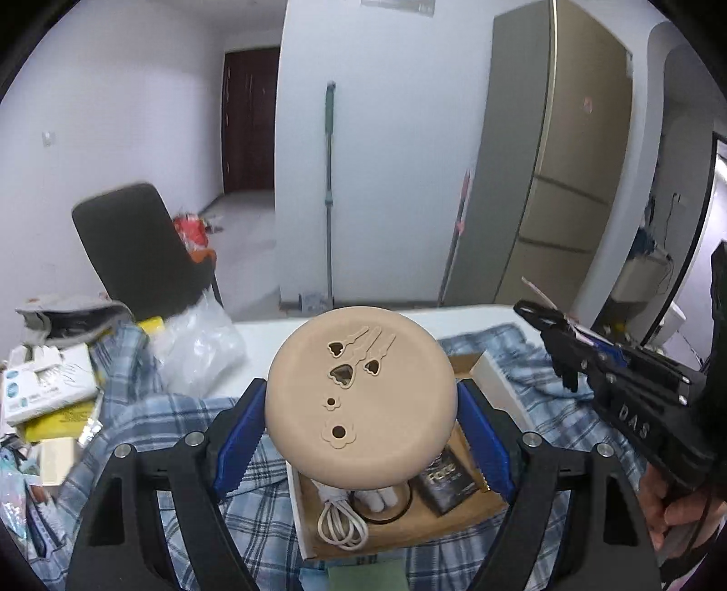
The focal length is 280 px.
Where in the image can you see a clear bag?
[195,350]

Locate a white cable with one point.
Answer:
(341,530)

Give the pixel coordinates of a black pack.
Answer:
[447, 484]

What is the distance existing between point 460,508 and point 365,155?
4.093ft

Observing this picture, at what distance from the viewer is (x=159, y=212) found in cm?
59.8

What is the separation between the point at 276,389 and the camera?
0.337ft

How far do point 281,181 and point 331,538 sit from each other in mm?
1264

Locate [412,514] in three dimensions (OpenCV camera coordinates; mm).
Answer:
(44, 187, 199)

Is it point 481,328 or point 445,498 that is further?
point 481,328

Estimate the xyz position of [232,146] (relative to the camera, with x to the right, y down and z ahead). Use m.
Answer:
(-1.763, -2.170, 3.030)

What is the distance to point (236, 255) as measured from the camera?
2084 millimetres

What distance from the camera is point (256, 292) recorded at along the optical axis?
5.657ft

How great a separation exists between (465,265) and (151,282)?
1.377 meters

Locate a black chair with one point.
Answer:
[136, 250]

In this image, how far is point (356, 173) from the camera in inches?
45.31

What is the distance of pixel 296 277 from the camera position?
143.7cm

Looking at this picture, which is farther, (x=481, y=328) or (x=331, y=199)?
(x=331, y=199)

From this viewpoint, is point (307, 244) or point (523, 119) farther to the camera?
point (307, 244)

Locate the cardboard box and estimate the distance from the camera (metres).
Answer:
[493,380], 0.300 metres

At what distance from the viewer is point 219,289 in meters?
1.715

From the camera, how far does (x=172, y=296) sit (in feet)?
2.583

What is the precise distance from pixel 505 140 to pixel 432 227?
0.585 meters
